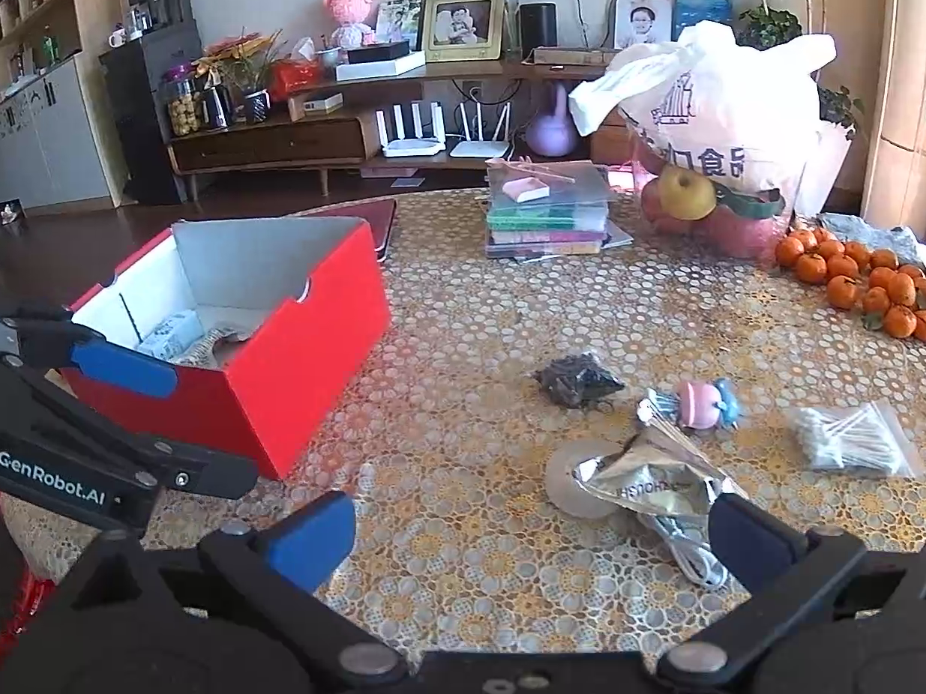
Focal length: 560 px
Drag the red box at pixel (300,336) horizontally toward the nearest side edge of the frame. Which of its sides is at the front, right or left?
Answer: left
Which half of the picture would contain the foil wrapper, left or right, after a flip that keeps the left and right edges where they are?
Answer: right
